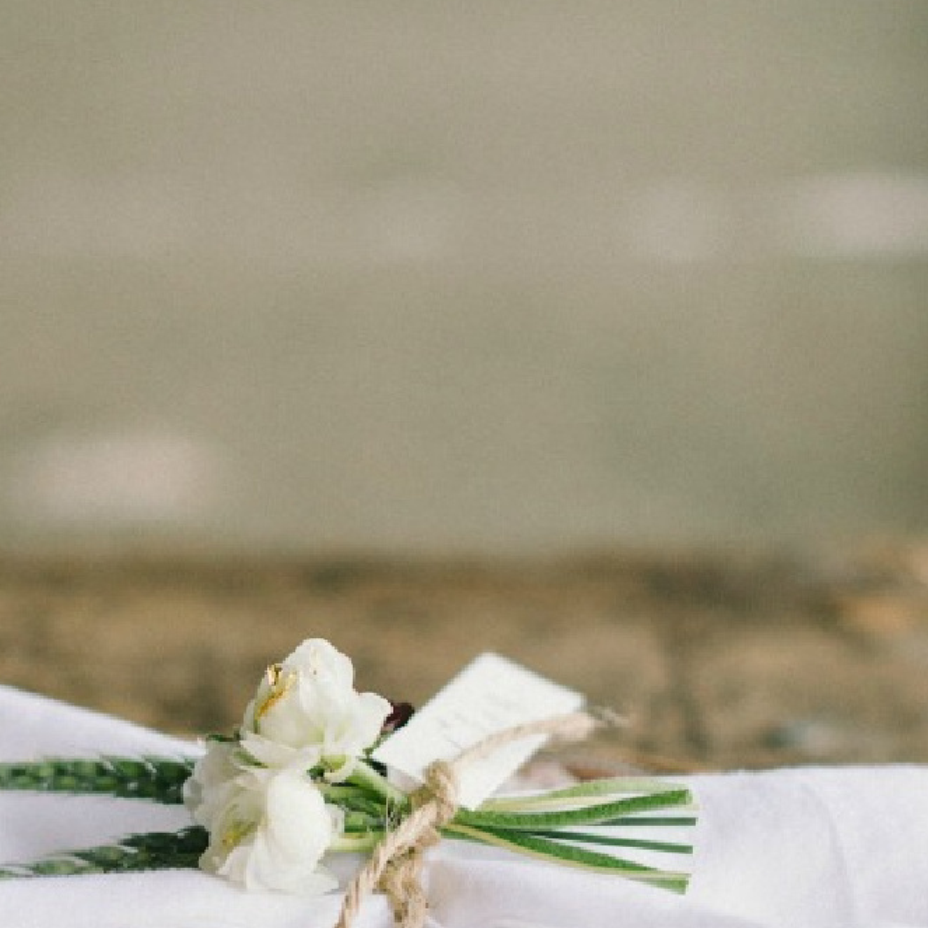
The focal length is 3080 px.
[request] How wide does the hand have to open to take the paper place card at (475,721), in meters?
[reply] approximately 0.026 m
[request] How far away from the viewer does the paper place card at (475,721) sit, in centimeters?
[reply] approximately 68.1 cm
